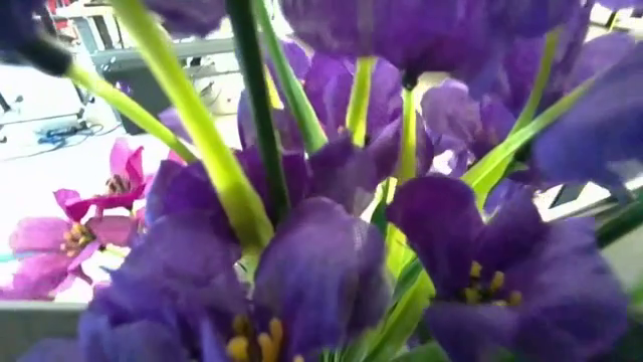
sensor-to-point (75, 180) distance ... 2.1 m.
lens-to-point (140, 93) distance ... 2.5 m.
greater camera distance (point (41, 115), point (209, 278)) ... Point (41, 115).
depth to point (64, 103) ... 2.8 m.
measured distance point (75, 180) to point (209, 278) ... 2.6 m.
